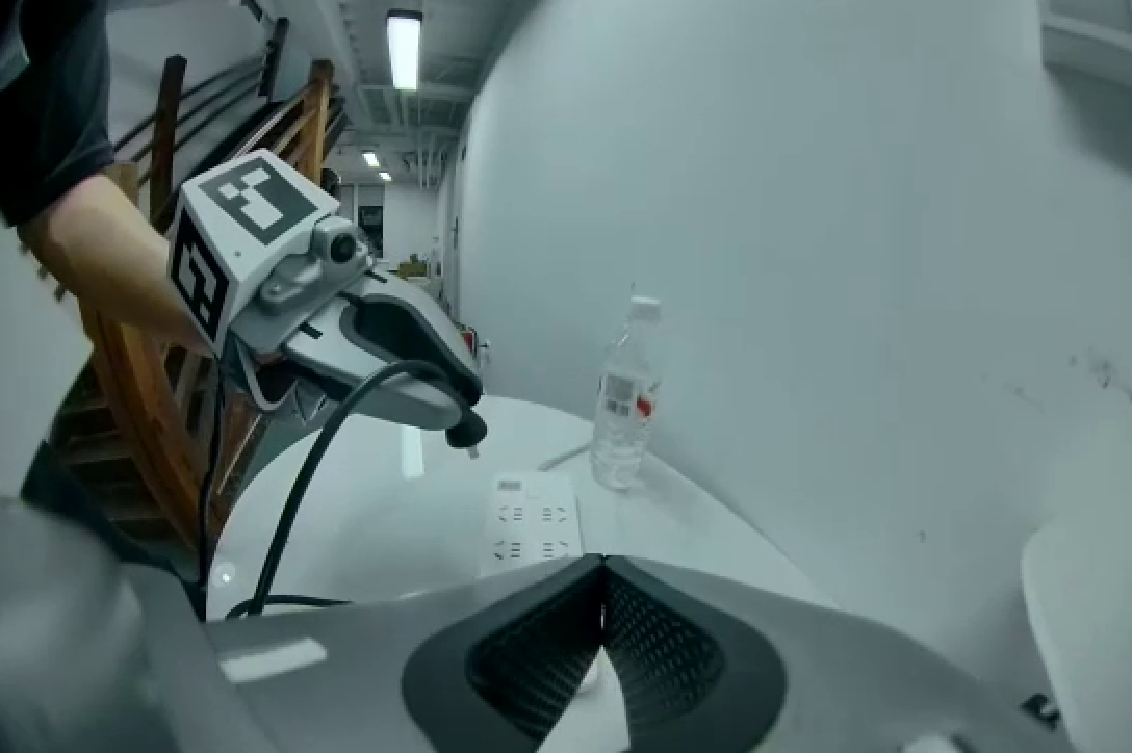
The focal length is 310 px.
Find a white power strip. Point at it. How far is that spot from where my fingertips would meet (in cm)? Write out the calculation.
Where the fingertips would meet: pixel (593, 554), depth ≈ 10.7 cm
White power strip: pixel (533, 516), depth ≈ 29.8 cm
Ahead = object depth − fingertip depth = 29.8 − 10.7 = 19.1 cm
Right of the fingertips ≈ -7.2 cm
Down from the fingertips ≈ 5.7 cm
Total distance = √(ahead² + right² + down²) = √(19.1² + (-7.2)² + 5.7²) = 21.2 cm
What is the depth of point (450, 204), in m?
3.076
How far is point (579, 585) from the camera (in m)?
0.090
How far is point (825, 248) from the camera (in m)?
0.254
